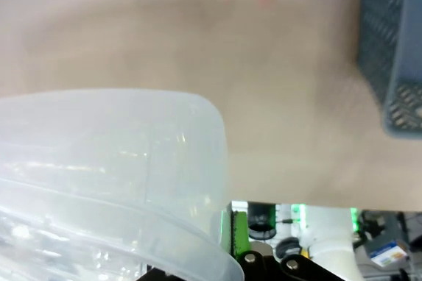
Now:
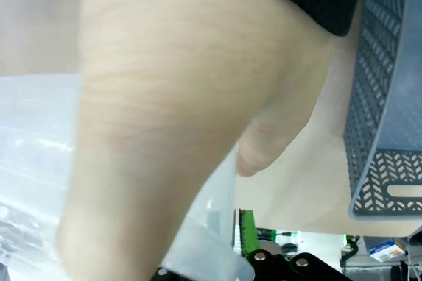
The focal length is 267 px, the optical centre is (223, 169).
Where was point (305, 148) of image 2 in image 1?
[314, 77]
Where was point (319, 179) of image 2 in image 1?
[331, 122]
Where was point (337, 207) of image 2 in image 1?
[352, 165]
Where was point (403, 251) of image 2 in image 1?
[405, 254]
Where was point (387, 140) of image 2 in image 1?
[403, 70]
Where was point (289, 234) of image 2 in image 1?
[291, 221]
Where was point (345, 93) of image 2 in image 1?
[354, 4]
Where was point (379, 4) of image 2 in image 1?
out of view
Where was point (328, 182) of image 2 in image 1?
[341, 128]
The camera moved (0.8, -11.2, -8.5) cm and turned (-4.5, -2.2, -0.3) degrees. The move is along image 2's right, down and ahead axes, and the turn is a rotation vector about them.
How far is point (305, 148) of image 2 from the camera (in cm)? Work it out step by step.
Same point in image 1: (314, 77)
Lens distortion: too large to triangulate
Depth by eye ≈ 38.9 cm
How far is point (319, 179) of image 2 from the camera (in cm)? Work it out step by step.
Same point in image 1: (331, 122)
Lens distortion: too large to triangulate
Depth by eye ≈ 43.6 cm
